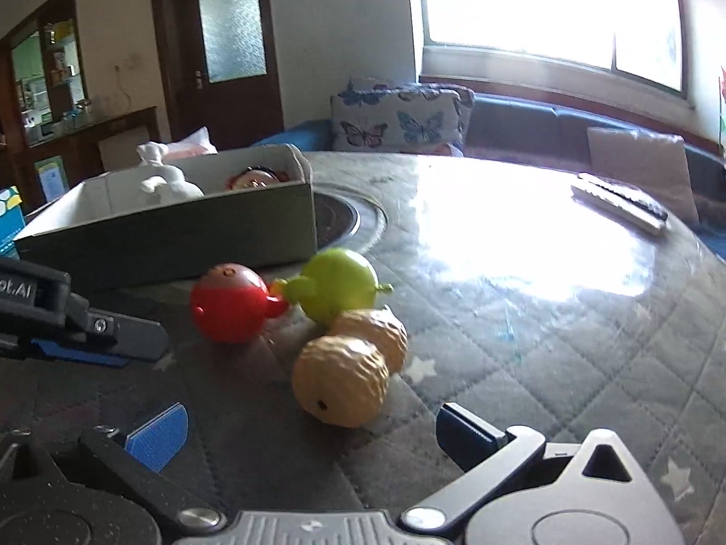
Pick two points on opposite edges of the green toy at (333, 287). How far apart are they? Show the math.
Real span: about 4.7 cm
Endpoints: (302, 308), (369, 264)
Span in pixels = sqrt((369 - 302)^2 + (308 - 264)^2) = 80 px
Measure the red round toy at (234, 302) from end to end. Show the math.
Real span: about 4.7 cm
Endpoints: (204, 333), (260, 277)
Span in pixels = sqrt((260 - 204)^2 + (333 - 277)^2) = 79 px
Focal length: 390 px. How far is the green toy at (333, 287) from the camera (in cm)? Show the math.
Distance = focal length * real span / span in pixels = 390 * 4.7 / 80 = 22.9 cm
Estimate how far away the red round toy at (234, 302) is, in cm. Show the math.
Distance = focal length * real span / span in pixels = 390 * 4.7 / 79 = 23.2 cm
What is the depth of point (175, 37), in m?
2.014
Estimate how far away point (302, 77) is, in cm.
184.2
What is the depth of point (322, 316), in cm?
22.6
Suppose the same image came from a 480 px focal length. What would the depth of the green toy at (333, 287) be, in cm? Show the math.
Distance = focal length * real span / span in pixels = 480 * 4.7 / 80 = 28.2 cm
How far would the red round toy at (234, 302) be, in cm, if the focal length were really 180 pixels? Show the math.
Distance = focal length * real span / span in pixels = 180 * 4.7 / 79 = 10.7 cm
